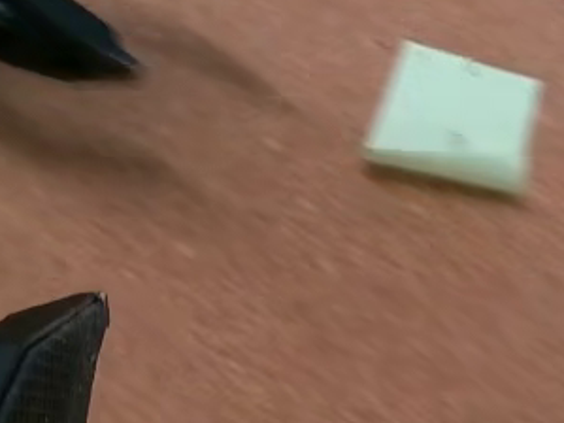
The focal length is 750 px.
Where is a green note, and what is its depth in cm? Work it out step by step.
Location: (455, 119)
Edge pixels: (383, 100), (531, 143)
Size in pixels = √((531 - 383)² + (143 - 100)²) = 154 px
Physical size ≈ 5.2 cm
Depth = focal length × physical size / size in pixels = 750 × 5.2 / 154 = 25.3 cm
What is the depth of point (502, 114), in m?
0.255
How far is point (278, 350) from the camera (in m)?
0.204
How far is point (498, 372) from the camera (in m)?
0.205
